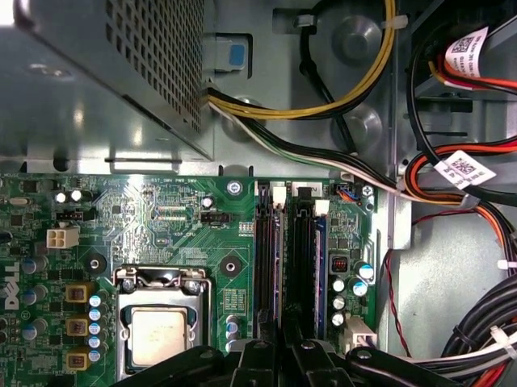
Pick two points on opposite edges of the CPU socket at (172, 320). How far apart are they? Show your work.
Real size: about 5.0 cm
Edges: (116, 323), (211, 319)
Size in the image = sqrt((211 - 116)^2 + (323 - 319)^2) = 95 px
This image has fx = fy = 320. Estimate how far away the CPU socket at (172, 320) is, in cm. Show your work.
Depth = focal length * real size / size in the image = 320 * 5.0 / 95 = 16.8 cm
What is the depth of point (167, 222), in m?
0.176
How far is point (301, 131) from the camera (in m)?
0.183
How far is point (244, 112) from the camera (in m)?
0.157
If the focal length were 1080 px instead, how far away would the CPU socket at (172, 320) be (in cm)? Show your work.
Depth = focal length * real size / size in the image = 1080 * 5.0 / 95 = 56.8 cm
